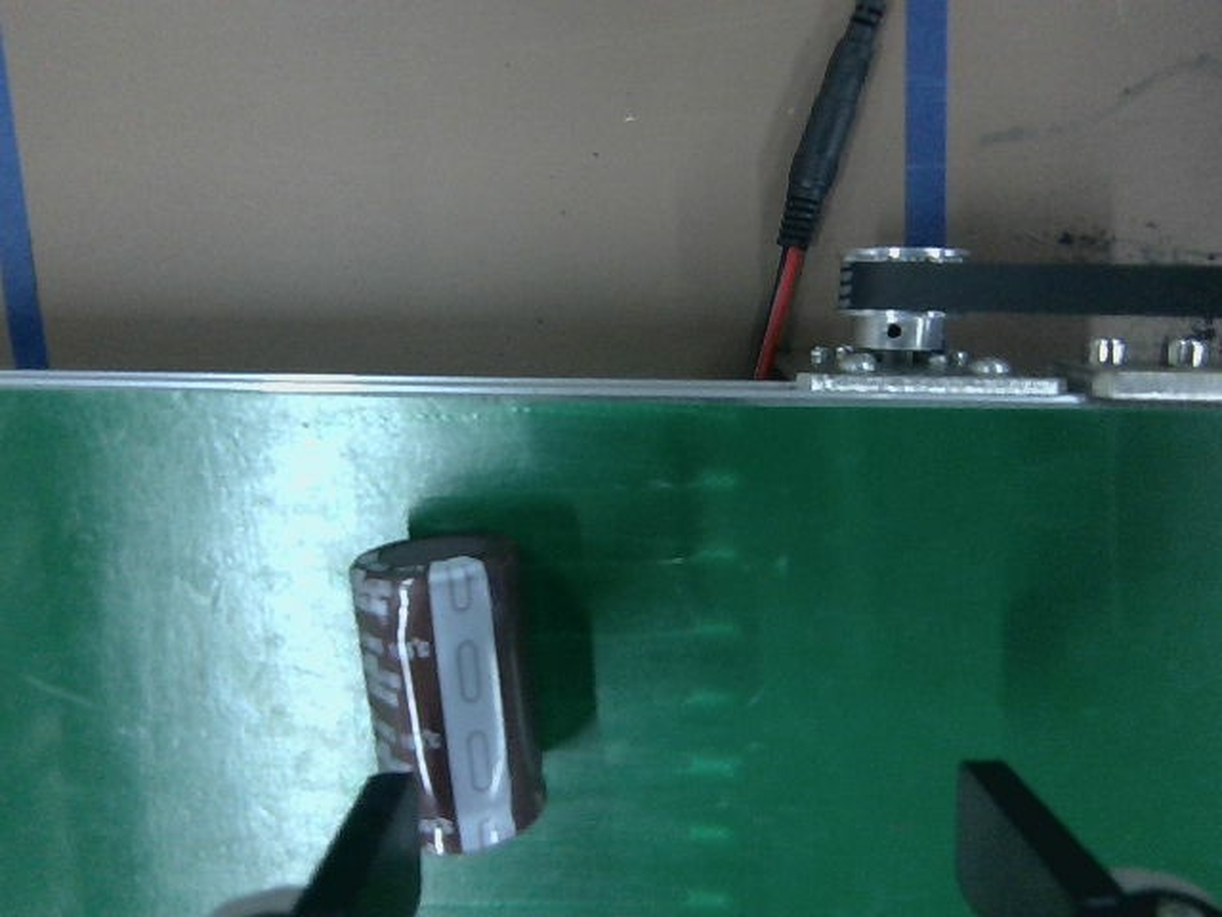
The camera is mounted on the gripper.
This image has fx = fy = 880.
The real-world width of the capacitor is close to 0.029 m.
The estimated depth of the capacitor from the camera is 0.158 m.
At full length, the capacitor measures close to 0.058 m.
